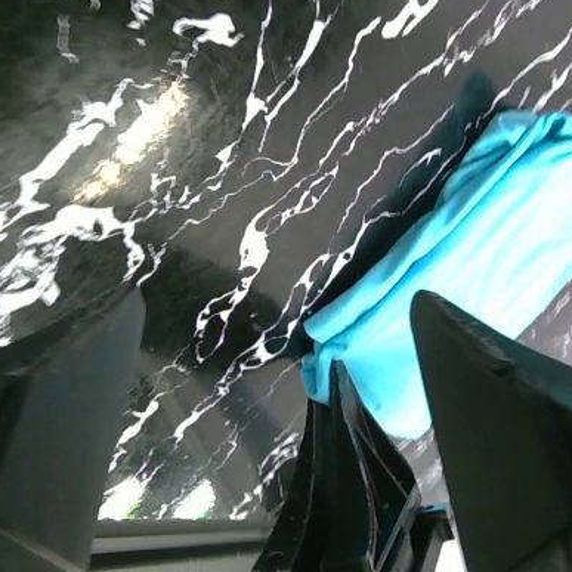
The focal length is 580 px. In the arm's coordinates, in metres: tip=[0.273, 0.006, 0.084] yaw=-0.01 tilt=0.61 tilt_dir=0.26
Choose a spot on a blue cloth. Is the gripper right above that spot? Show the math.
Blue cloth: pixel (509, 232)
Going straight down, the gripper lands at: (152, 156)
Error right in the picture ≈ 0.190 m
Error up in the picture ≈ -0.106 m
Picture right, in the arm's axes = (cos(yaw), sin(yaw)) = (cos(-0.01), sin(-0.01)) = (1.000, -0.010)
Picture up, in the arm's axes = (-sin(yaw), cos(yaw)) = (0.010, 1.000)
Move = error right × picture right + error up × picture up = 0.190 × (1.000, -0.010) + (-0.106) × (0.010, 1.000) = (0.189, -0.108) m
Goal = tip + move = (0.273, 0.006) + (0.189, -0.108) = (0.462, -0.102) m
Length of the move = √(0.189² + (-0.108)²) = 0.218 m
Lined up (within 0.02 m)? 0.218 ≥ 0.02, so no
